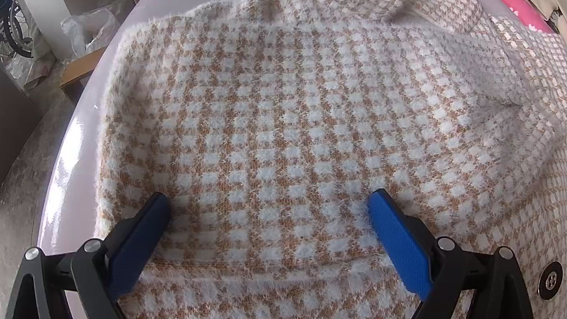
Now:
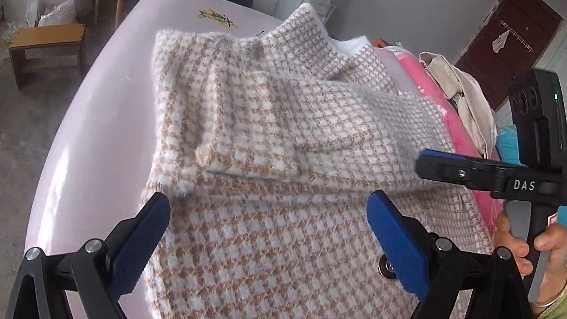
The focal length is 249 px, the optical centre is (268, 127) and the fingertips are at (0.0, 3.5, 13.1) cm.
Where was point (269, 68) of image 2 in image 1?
[285, 26]
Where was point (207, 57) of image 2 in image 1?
[173, 43]
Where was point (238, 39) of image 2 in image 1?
[238, 1]
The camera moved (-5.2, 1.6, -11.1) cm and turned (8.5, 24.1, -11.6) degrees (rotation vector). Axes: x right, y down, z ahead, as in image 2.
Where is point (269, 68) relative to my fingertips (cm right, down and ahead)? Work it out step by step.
Match in image 1: (285, 26)
Lens distortion: small
Without the rotation = (285, 26) rotated by (-8.5, -24.1, 11.6) degrees = (196, 58)
Parallax in x = 196 - 269 = -73 px
Pixels from centre = 196 - 268 = -72 px
Depth = (focal length * move right - pixels from centre * move ahead) / parallax = (249 * (-5.2) - (-72) * (-11.1)) / (-73) = (-1294.8 - 799.2) / (-73) = -2094 / (-73) = 28.7 cm
Right of the camera ~ 0.1 cm
Down from the camera ~ -7.0 cm
Offset = (right, down, depth) - fingertips = (0.1, -7.0, 28.7) - (0.0, 3.5, 13.1) = (0.1, -10.5, 15.6) cm
If I closed now, would that point be between the fingertips? no
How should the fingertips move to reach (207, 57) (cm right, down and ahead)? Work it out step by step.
Match in image 1: (173, 43)
Lens distortion: large, but it mostly cancels out here
Without the rotation = (173, 43) rotated by (-8.5, -24.1, 11.6) degrees = (53, 32)
Parallax in x = 53 - 207 = -154 px
Pixels from centre = 53 - 268 = -215 px
Depth = (focal length * move right - pixels from centre * move ahead) / parallax = (249 * (-5.2) - (-215) * (-11.1)) / (-154) = (-1294.8 - 2386.5) / (-154) = -3681.3 / (-154) = 23.9 cm
Right of the camera ~ -6.2 cm
Down from the camera ~ -7.1 cm
Offset = (right, down, depth) - fingertips = (-6.2, -7.1, 23.9) - (0.0, 3.5, 13.1) = (-6.2, -10.6, 10.8) cm
If I closed now, would that point be between the fingertips? no
